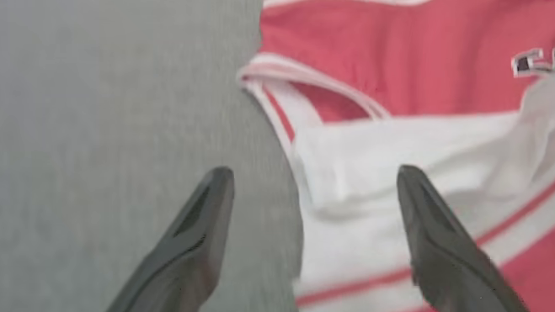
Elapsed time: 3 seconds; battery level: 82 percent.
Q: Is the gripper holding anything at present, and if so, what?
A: The gripper's fingers are spread apart and do not appear to be holding anything.
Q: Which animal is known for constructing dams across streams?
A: The beaver is known for constructing dams across streams.
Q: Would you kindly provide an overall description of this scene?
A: The image is blurry and shows a red and white garment with stripes lying on a plain grey surface. Two dark gripper fingers extend into view from the bottom edge, spread apart from each other.
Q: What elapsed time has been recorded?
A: The recorded elapsed time is 3 seconds.
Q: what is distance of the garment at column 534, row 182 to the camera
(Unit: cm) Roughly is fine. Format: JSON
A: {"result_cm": 15}
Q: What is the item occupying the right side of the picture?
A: A red and white garment
